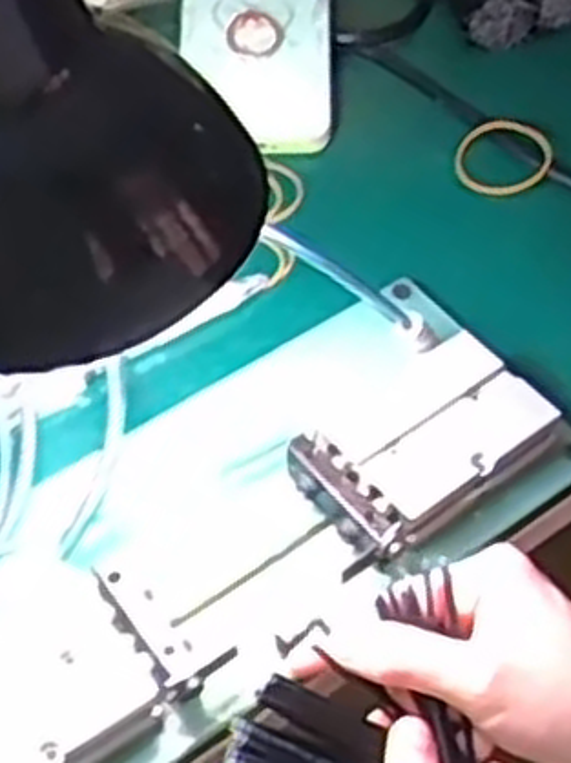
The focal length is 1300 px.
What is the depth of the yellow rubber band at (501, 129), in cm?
60.8
